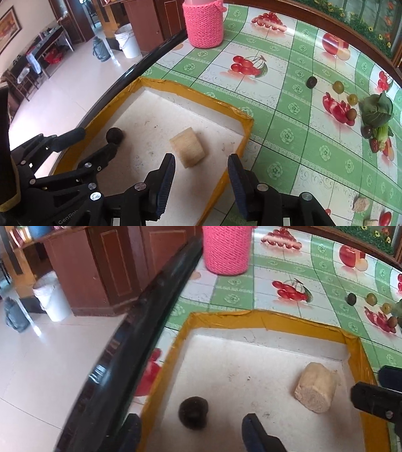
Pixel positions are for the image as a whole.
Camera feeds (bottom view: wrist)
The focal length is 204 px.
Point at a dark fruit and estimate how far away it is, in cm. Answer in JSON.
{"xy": [192, 411], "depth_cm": 14.8}
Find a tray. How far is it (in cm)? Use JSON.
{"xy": [259, 321], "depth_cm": 18.2}
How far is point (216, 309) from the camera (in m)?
0.248
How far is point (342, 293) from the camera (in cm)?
28.2
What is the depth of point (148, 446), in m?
0.150
